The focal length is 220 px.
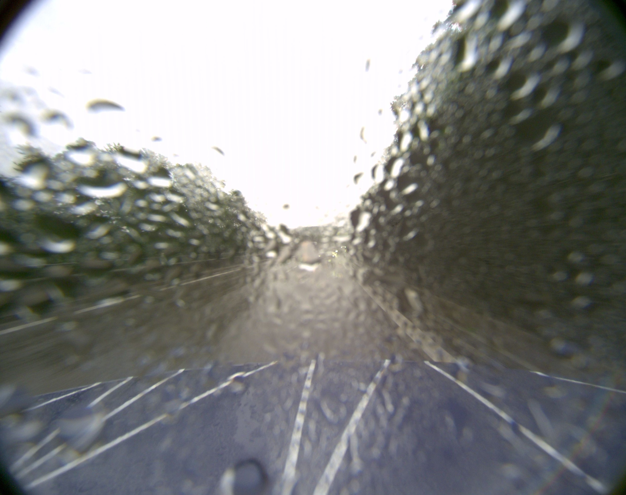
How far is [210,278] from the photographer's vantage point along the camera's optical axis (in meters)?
12.7

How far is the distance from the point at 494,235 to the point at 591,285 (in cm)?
184

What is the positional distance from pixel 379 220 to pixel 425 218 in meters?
7.67

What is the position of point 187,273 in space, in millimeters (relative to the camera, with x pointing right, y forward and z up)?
(-7515, 12993, -1379)

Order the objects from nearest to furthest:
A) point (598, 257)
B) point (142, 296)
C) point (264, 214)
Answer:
1. point (598, 257)
2. point (142, 296)
3. point (264, 214)

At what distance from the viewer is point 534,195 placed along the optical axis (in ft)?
12.1

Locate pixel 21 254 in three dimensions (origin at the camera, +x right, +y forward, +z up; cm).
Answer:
(-1375, 1033, -23)

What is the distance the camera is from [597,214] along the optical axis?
2.75 m

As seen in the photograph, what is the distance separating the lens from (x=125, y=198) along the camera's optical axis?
16759 millimetres

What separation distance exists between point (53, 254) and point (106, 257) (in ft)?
18.6

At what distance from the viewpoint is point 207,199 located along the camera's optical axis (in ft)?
94.1

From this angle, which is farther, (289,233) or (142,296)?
(289,233)

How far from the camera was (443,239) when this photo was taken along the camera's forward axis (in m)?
6.17

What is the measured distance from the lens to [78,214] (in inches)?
764

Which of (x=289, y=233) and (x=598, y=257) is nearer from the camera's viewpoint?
(x=598, y=257)

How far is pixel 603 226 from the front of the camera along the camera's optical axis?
2671mm

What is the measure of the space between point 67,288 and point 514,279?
11626 millimetres

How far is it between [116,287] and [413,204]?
40.3 feet

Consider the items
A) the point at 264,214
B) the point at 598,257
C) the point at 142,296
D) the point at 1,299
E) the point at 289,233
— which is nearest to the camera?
the point at 598,257

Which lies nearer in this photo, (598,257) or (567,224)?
(598,257)

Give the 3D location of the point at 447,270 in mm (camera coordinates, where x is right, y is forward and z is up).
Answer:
(3425, 5663, -518)

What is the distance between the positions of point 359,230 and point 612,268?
24037mm

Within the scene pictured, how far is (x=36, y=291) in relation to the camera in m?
6.17
